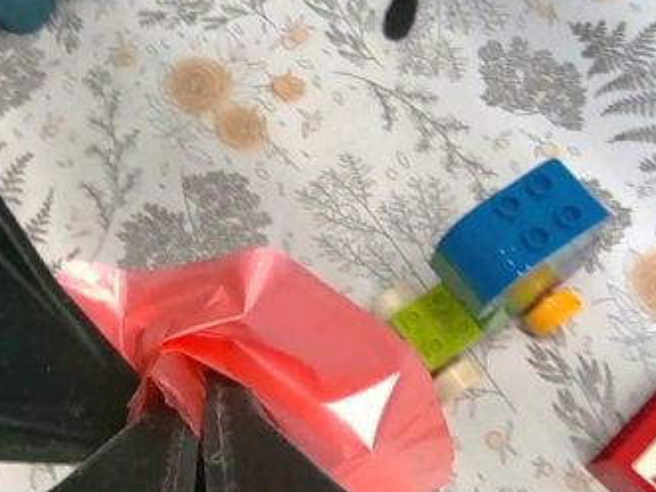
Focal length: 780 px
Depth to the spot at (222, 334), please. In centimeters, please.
13.0
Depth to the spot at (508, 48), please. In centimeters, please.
49.6
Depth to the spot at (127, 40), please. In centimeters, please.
48.7
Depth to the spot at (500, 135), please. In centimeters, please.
47.3
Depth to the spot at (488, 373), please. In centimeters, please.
41.9
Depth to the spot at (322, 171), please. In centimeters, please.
45.9
